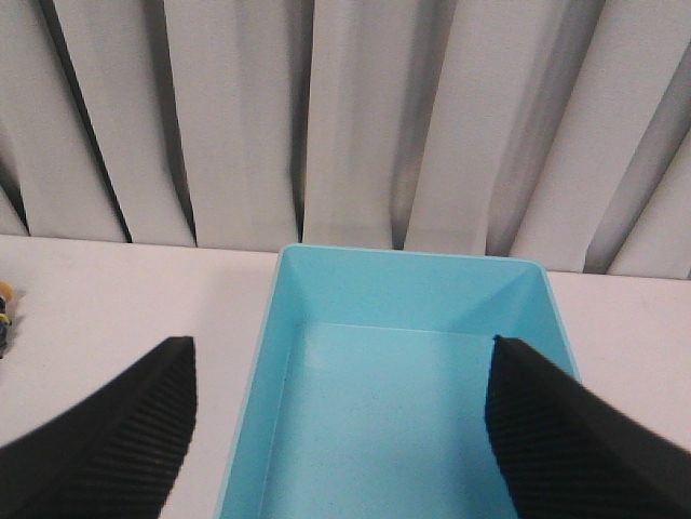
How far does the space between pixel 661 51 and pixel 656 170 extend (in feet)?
0.48

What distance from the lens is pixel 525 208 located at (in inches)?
22.91

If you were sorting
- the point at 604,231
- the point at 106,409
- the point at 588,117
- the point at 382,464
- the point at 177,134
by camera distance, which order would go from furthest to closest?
the point at 604,231 → the point at 177,134 → the point at 588,117 → the point at 382,464 → the point at 106,409

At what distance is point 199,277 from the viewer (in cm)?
60.7

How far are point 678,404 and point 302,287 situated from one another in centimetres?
37.2

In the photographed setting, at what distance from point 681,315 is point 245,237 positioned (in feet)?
1.62

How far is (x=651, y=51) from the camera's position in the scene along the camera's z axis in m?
0.43

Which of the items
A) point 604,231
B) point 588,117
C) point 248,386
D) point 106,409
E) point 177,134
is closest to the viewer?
point 106,409

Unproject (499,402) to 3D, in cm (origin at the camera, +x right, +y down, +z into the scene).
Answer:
(3.2, 3.2, 11.0)

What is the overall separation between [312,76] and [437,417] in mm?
324

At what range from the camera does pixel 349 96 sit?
477 mm

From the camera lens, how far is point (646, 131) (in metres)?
0.51

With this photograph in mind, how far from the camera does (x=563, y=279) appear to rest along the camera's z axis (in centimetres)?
61.7

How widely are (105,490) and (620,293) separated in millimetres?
635

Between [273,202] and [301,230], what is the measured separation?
0.06 meters

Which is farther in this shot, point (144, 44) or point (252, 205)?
point (252, 205)

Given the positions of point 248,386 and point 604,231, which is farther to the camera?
point 604,231

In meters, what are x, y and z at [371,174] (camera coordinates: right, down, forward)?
(0.031, -0.076, 0.556)

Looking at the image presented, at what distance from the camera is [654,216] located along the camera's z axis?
0.56m

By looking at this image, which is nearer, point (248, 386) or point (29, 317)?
point (248, 386)

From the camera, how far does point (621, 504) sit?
2.64 inches

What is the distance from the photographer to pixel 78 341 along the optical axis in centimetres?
53.4

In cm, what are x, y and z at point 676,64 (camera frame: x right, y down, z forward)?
(27.3, -14.9, 43.7)
